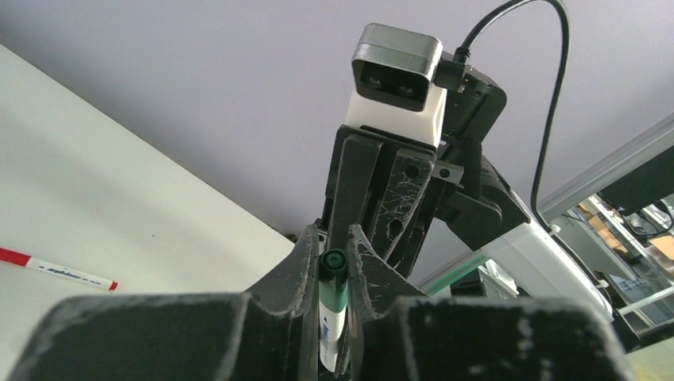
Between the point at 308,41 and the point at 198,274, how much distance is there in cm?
41.0

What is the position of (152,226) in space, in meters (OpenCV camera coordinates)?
(-0.284, 0.053, 0.516)

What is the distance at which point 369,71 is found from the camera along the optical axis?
0.176 metres

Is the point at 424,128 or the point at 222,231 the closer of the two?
the point at 424,128

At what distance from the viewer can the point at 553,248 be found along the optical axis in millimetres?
312

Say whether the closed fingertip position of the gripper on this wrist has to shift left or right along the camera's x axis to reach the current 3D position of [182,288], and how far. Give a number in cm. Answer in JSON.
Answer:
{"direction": "left", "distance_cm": 22.2}

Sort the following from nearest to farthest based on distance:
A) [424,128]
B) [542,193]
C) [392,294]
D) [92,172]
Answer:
[392,294] < [424,128] < [92,172] < [542,193]

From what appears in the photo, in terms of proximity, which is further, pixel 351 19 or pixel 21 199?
pixel 351 19

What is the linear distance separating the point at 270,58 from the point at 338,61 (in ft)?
0.378

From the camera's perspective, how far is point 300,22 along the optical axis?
54.7 centimetres

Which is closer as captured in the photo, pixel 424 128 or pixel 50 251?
pixel 424 128

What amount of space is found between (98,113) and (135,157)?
103mm

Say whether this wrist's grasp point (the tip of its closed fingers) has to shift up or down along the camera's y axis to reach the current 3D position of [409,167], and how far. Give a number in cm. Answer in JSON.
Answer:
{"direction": "up", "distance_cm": 3.1}

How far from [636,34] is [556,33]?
116mm

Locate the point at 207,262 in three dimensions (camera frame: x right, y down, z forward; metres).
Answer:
(-0.208, 0.112, 0.542)

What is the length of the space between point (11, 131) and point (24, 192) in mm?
107

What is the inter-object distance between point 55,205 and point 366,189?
46.0 centimetres

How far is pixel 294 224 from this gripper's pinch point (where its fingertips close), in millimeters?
621

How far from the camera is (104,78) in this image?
2.022 ft

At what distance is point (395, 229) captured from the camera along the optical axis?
192mm

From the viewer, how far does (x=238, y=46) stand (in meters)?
0.572

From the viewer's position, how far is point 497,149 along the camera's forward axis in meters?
0.631

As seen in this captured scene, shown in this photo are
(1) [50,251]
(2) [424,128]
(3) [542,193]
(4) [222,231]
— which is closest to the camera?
(2) [424,128]

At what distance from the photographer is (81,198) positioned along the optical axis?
1.544 ft

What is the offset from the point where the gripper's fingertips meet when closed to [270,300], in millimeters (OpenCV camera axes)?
(-13, 6, -76)

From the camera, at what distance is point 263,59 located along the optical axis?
581 mm

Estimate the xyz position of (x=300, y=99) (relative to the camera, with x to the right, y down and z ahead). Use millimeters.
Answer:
(-70, -166, 613)
